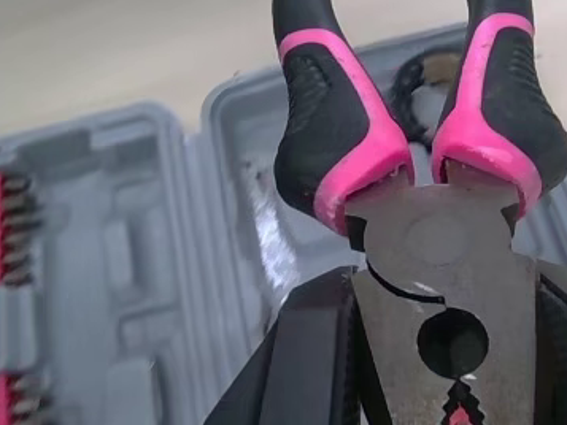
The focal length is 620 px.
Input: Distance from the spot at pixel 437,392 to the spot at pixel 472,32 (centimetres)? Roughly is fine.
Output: Estimated: 7 centimetres.
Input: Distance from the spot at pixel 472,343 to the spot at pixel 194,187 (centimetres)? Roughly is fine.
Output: Estimated: 17 centimetres.
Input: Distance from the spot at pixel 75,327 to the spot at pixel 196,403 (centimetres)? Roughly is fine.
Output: Estimated: 6 centimetres.
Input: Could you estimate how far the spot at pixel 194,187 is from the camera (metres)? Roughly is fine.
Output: The depth is 0.23 metres.
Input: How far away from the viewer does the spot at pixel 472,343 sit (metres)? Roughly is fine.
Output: Somewhere near 0.08 metres.
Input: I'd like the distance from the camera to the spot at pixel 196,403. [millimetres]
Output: Estimated at 200 millimetres.
